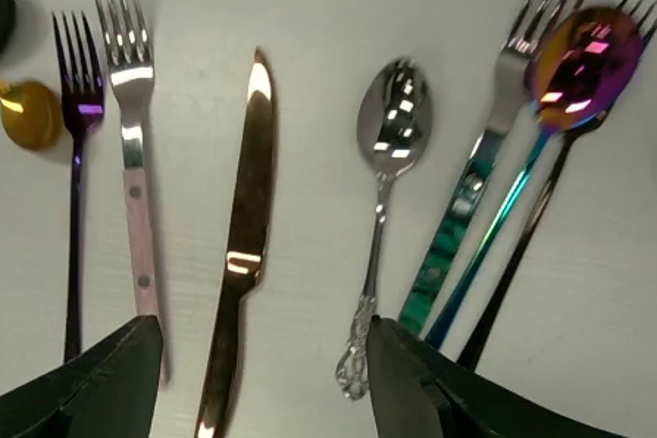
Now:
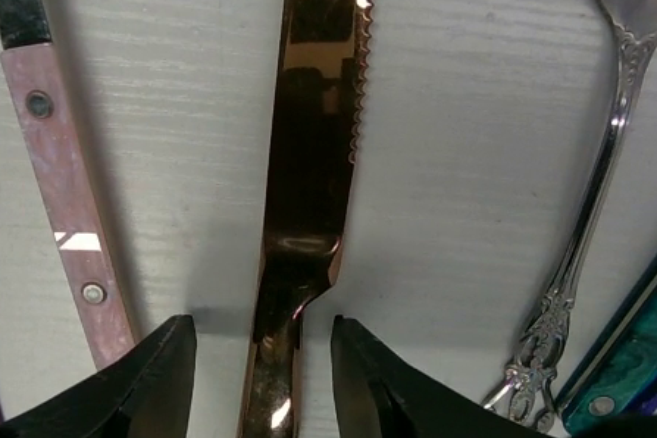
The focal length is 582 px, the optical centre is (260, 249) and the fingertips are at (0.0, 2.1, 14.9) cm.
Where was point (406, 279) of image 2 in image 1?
[294, 287]
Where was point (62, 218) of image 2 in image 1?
[135, 244]
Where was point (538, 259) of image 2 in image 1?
[356, 279]
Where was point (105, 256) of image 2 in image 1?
[152, 263]
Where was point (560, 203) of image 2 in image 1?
[362, 251]
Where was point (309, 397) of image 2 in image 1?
[246, 352]
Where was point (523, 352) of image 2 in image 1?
[355, 330]
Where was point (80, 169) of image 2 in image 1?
[147, 222]
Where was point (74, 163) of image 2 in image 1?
[145, 219]
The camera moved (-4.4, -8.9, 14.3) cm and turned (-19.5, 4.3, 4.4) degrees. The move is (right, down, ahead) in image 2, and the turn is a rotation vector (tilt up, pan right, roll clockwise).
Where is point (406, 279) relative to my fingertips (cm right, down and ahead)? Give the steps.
Match in image 1: (294, 287)
Lens distortion: small
Corrected for the turn = (294, 287) rotated by (19.5, -4.3, -4.4) degrees = (245, 84)
Parallax in y = 84 - 279 = -195 px
Pixels from centre = 84 - 249 = -165 px
Depth = (focal length * move down - pixels from centre * move ahead) / parallax = (582 * (-8.9) - (-165) * 14.3) / (-195) = (-5179.8 - (-2359.5)) / (-195) = -2820.3 / (-195) = 14.5 cm
Right of the camera = (x - centre x) * depth / focal length = (406 - 260) * 14.5 / 582 = 3.6 cm
Down from the camera = (y - centre y) * depth / focal length = (279 - 249) * 14.5 / 582 = 0.7 cm
Offset = (right, down, depth) - fingertips = (3.6, 0.7, 14.5) - (0.0, 2.1, 14.9) = (3.6, -1.4, -0.4) cm
Is that point where the fingertips would close? maybe
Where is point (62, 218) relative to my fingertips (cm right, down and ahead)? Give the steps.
Match in image 1: (135, 244)
Lens distortion: small
Corrected for the turn = (135, 244) rotated by (19.5, -4.3, -4.4) degrees = (71, 48)
Parallax in y = 48 - 218 = -170 px
Pixels from centre = 48 - 249 = -201 px
Depth = (focal length * move down - pixels from centre * move ahead) / parallax = (582 * (-8.9) - (-201) * 14.3) / (-170) = (-5179.8 - (-2874.3)) / (-170) = -2305.5 / (-170) = 13.6 cm
Right of the camera = (x - centre x) * depth / focal length = (62 - 260) * 13.6 / 582 = -4.6 cm
Down from the camera = (y - centre y) * depth / focal length = (218 - 249) * 13.6 / 582 = -0.7 cm
Offset = (right, down, depth) - fingertips = (-4.6, -0.7, 13.6) - (0.0, 2.1, 14.9) = (-4.6, -2.8, -1.3) cm
Is that point where the fingertips would close? no
